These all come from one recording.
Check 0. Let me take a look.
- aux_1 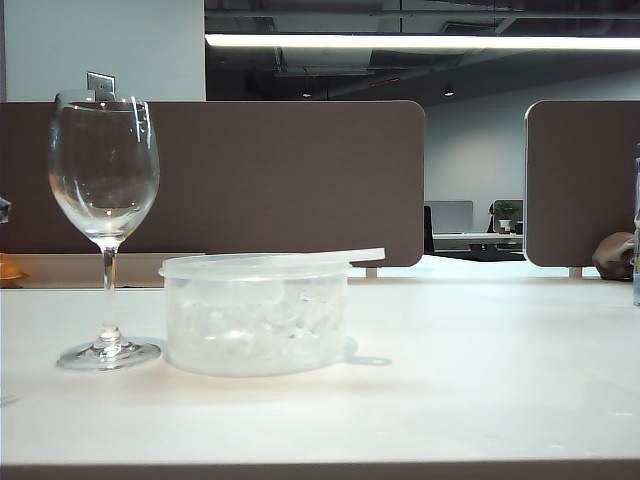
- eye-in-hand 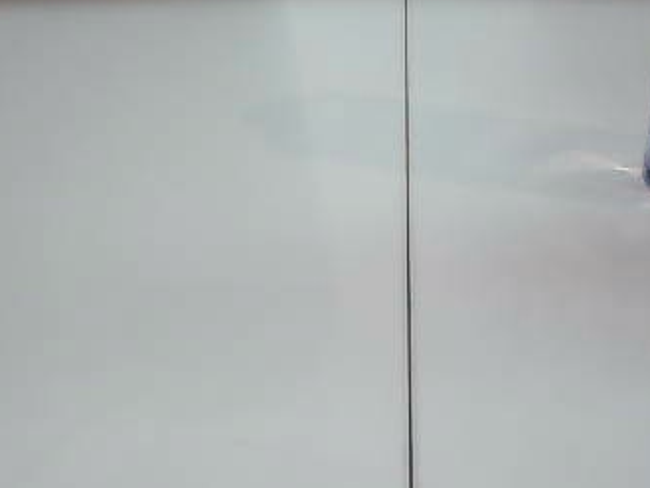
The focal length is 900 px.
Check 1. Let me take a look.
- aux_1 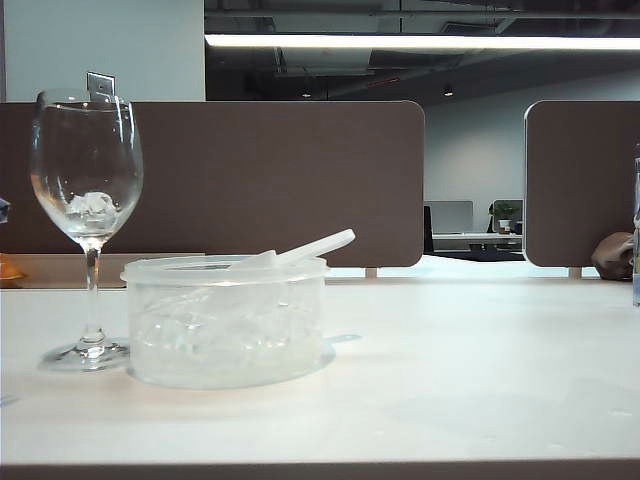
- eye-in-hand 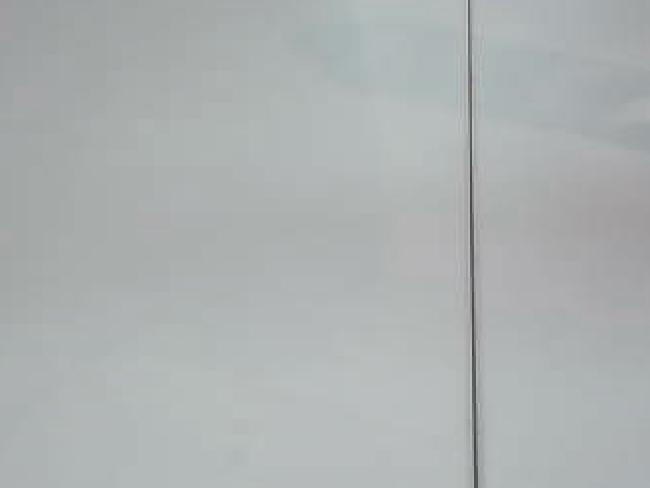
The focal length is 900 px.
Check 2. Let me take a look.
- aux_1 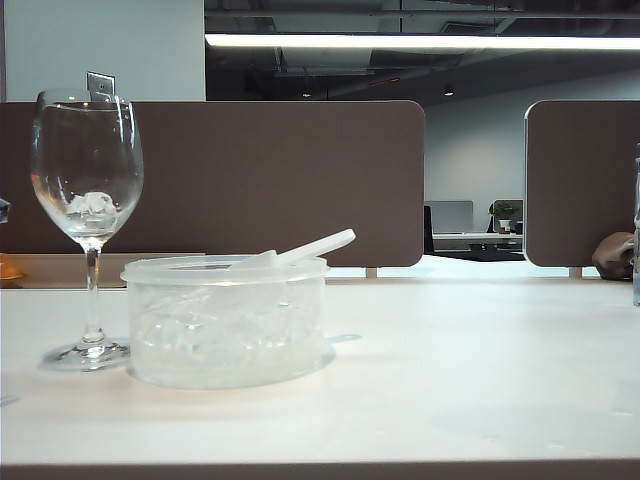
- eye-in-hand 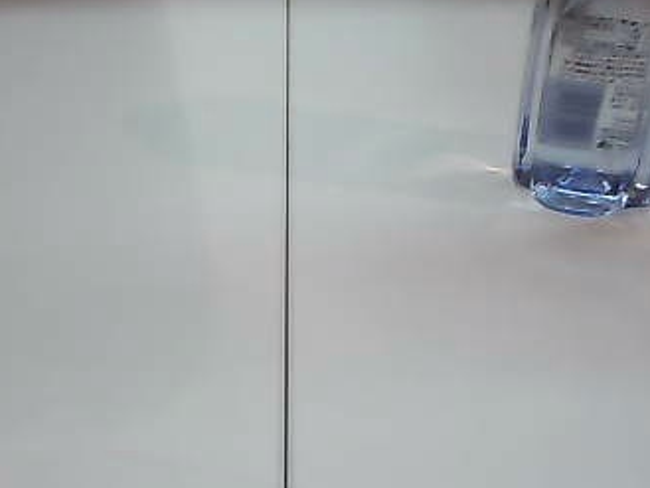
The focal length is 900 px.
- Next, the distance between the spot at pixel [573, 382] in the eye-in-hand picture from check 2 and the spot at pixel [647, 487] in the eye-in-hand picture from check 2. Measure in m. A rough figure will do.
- 0.05 metres
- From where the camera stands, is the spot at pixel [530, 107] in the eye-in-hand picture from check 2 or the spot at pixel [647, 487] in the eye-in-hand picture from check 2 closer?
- the spot at pixel [647, 487] in the eye-in-hand picture from check 2
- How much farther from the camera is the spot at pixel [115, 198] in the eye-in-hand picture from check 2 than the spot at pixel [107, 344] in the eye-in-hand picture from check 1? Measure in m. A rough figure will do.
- 0.12 metres
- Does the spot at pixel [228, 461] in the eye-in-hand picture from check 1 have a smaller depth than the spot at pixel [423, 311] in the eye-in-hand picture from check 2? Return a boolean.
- true
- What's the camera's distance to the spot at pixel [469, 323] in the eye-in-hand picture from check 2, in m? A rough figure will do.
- 0.32 metres
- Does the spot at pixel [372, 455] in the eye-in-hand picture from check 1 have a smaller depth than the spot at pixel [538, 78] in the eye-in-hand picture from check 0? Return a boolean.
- true
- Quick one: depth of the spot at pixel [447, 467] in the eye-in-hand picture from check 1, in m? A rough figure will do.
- 0.24 metres
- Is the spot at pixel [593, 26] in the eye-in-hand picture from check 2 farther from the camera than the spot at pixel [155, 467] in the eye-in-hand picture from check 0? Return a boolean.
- true
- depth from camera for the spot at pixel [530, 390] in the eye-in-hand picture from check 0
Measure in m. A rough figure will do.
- 0.29 metres
